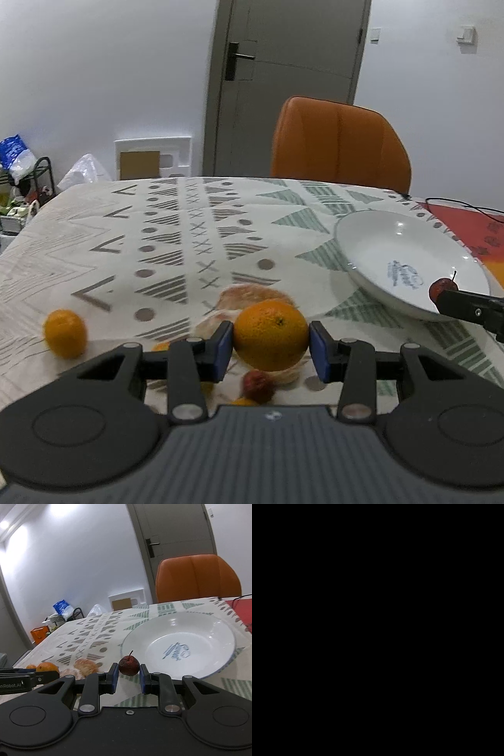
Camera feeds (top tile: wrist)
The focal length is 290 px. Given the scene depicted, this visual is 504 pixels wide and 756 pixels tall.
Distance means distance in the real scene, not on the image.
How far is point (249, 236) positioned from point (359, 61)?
5.654 ft

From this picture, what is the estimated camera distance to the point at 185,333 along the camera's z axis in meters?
0.231

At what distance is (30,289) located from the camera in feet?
0.778

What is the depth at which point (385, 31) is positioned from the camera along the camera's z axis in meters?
1.138

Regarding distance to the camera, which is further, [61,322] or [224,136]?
[224,136]

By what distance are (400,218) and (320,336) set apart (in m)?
0.328

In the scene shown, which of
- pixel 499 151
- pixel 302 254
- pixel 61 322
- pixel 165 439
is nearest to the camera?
pixel 165 439

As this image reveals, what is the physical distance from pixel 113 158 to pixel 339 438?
1.835 metres

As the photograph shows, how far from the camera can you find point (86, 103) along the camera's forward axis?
132.6cm

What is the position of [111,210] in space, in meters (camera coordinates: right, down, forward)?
(-0.211, -0.063, 0.393)

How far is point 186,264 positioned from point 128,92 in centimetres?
155.0

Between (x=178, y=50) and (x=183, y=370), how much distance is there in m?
1.711

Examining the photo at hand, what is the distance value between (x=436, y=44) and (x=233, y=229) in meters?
1.306

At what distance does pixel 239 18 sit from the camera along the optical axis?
3.986 feet

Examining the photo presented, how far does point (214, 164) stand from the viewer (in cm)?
169.7

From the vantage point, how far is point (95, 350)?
0.202 metres

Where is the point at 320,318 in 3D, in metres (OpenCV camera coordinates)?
(0.062, 0.061, 0.255)

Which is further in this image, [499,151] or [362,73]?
[362,73]

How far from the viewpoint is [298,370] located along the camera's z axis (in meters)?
0.204

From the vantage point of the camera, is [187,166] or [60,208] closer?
[60,208]

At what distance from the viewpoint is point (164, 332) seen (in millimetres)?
230

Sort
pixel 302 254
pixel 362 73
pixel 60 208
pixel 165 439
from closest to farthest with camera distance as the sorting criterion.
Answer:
pixel 165 439 → pixel 302 254 → pixel 60 208 → pixel 362 73

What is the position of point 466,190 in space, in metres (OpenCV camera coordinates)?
(0.821, -0.245, 0.872)
